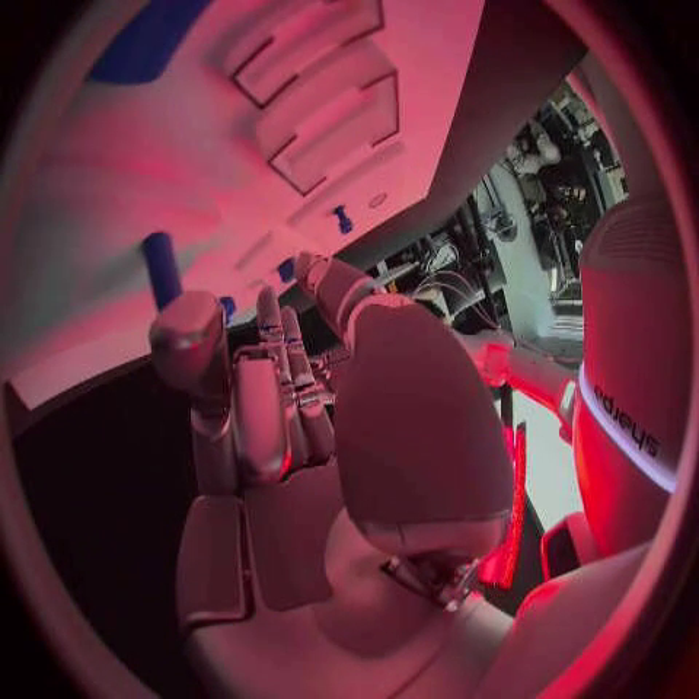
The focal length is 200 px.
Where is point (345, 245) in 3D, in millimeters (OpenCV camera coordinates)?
(2, -136, 302)

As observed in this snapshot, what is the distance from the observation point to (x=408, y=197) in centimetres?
23.8

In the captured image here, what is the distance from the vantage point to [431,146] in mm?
139

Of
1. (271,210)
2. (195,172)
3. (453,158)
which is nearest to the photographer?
(195,172)

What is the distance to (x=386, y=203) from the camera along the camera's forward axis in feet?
0.72

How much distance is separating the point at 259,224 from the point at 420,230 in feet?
1.57

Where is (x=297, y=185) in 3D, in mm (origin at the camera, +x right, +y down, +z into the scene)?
(-27, -75, 95)

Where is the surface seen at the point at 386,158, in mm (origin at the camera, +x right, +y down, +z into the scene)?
(35, -129, 132)

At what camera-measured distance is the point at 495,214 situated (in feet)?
3.47

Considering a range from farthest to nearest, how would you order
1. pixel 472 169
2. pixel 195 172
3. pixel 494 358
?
1. pixel 494 358
2. pixel 472 169
3. pixel 195 172

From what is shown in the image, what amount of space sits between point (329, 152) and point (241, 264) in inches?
5.11

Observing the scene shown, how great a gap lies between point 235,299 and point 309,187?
7.36 inches

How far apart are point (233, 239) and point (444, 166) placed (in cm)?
25.1

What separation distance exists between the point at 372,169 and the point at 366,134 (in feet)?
0.20

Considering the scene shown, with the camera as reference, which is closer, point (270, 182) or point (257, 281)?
point (270, 182)

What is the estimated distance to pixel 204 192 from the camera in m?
0.08

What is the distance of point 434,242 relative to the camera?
1.15 metres

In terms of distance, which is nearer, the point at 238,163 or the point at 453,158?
the point at 238,163

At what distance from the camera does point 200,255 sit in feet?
0.39

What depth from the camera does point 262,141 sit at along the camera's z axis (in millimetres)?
70

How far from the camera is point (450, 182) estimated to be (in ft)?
0.81

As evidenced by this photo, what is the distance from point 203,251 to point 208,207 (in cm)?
3.9
